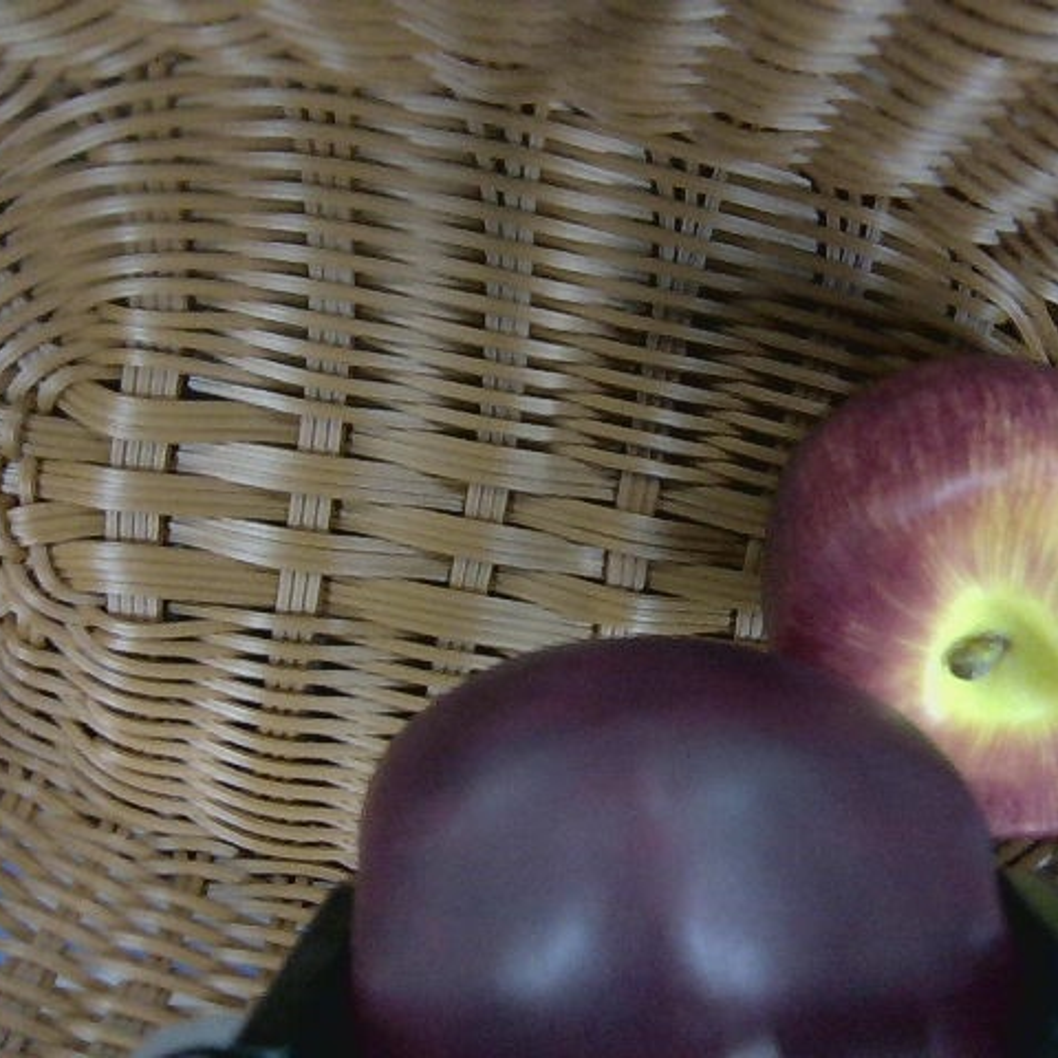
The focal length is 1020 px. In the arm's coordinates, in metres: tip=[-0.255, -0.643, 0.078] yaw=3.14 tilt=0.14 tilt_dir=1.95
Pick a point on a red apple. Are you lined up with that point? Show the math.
Red apple: pixel (1001, 556)
Where the gripper would land: (647, 734)
Offset right in the picture ≈ 0.048 m
Offset up in the picture ≈ 0.054 m
Picture right, in the arm's axes = (cos(yaw), sin(yaw)) = (cos(3.14), sin(3.14)) = (-1.000, 0.002)
Picture up, in the arm's axes = (-sin(yaw), cos(yaw)) = (-0.002, -1.000)
Move = offset right × picture right + offset up × picture up = 0.048 × (-1.000, 0.002) + 0.054 × (-0.002, -1.000) = (-0.048, -0.054) m
Target = tip + move = (-0.255, -0.643) + (-0.048, -0.054) = (-0.303, -0.697) m
Length of the move = √((-0.048)² + (-0.054)²) = 0.072 m
Lined up (within 0.02 m)? 0.072 ≥ 0.02, so no
